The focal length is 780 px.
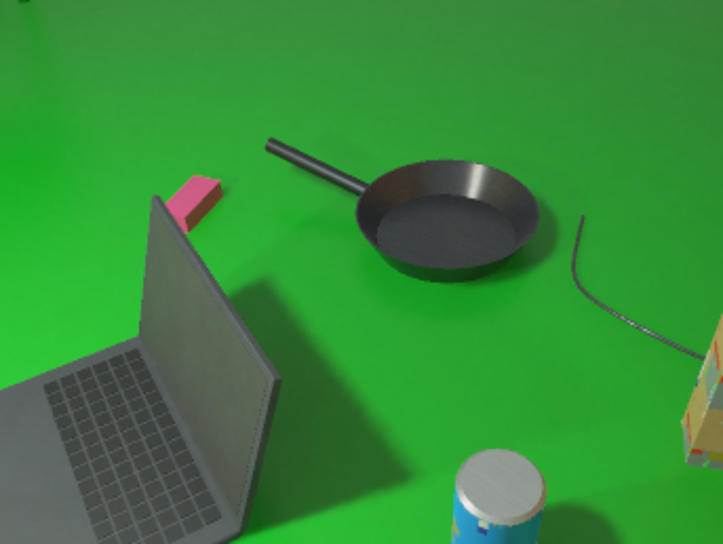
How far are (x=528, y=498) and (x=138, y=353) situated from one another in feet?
1.609

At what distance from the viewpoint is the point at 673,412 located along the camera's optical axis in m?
0.816

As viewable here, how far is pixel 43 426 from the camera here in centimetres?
82.1

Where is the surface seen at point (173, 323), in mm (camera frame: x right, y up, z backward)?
(-197, -55, -810)

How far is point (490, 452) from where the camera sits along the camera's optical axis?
2.147ft

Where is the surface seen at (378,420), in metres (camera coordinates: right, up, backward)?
(0.018, -0.160, -0.823)

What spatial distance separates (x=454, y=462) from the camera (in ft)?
2.554

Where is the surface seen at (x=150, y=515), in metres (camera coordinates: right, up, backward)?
(-0.202, -0.234, -0.732)

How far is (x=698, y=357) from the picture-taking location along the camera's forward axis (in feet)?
2.848

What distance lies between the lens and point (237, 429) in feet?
2.277

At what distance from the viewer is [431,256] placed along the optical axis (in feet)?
3.353

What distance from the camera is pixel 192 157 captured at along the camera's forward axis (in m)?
1.242

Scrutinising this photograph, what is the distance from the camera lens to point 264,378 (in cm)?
63.4
